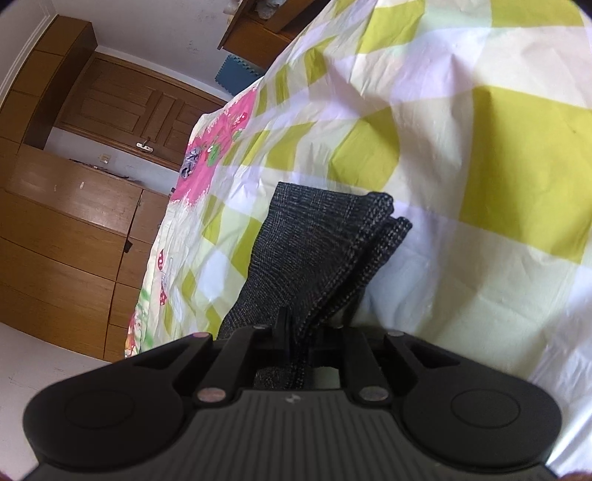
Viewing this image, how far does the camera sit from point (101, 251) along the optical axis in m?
1.85

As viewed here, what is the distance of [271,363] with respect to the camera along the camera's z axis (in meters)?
0.09

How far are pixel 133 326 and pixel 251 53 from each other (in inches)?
53.06

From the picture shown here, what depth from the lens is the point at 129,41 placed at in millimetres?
1634

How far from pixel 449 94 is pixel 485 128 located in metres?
0.03

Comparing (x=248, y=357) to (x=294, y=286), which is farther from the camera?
(x=294, y=286)

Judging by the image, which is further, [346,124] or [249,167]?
[249,167]

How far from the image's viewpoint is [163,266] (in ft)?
2.19

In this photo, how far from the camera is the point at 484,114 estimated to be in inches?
2.71

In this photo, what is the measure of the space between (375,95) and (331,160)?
4.8cm

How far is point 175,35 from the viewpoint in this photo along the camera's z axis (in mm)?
1541

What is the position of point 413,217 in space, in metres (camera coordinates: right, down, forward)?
(0.047, -0.012, 0.100)

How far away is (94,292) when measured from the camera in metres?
1.87

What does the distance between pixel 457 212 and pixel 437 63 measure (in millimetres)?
70

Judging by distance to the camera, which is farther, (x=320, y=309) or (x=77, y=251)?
(x=77, y=251)

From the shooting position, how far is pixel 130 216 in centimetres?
192.2

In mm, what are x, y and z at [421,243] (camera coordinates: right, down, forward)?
(49, -2, 98)

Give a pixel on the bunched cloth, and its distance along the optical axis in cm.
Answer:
(318,244), 12.4 cm
